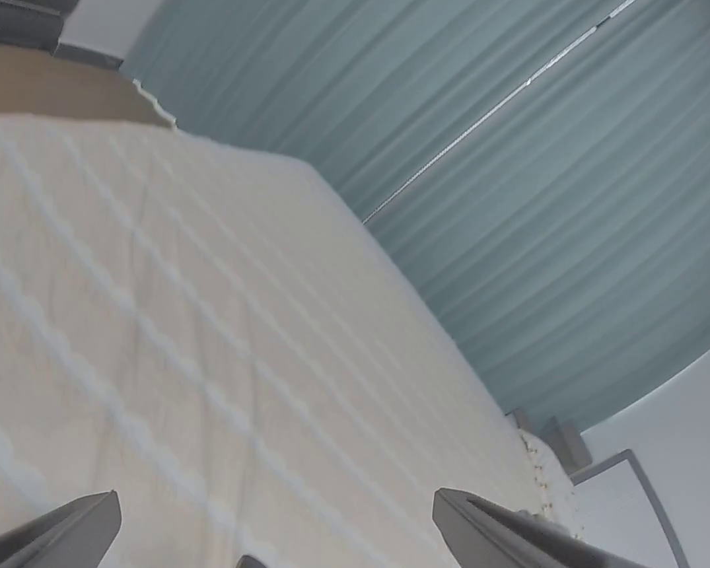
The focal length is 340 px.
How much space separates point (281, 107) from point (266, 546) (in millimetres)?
1723

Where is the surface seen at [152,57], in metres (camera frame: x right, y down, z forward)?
(-1.044, -1.317, 1.528)

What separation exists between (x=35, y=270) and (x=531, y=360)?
6.426ft

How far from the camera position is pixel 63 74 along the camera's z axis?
3.571 feet

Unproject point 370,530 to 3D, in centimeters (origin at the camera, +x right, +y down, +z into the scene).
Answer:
(2.7, 25.6, 30.7)

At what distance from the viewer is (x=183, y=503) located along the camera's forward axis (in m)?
0.175

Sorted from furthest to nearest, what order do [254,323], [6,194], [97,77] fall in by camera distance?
[97,77] → [254,323] → [6,194]

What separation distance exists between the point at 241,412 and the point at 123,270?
0.166 m

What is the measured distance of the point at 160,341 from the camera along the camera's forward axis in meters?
0.246

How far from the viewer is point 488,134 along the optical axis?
1.458 m

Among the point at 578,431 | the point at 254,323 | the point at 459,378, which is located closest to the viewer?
the point at 254,323

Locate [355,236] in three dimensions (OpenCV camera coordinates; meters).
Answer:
(0.004, -0.153, 1.105)

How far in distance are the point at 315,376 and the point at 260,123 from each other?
1.536m

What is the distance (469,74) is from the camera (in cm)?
139.4

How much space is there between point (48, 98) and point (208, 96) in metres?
0.802

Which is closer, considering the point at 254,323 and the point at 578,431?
the point at 254,323

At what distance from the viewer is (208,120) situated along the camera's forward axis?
1.604 m

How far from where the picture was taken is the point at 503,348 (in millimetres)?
1711

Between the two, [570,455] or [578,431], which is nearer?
[570,455]

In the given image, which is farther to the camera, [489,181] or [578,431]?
[578,431]

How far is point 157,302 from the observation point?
26.9cm

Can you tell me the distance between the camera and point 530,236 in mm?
1548

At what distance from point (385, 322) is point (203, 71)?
1642 mm
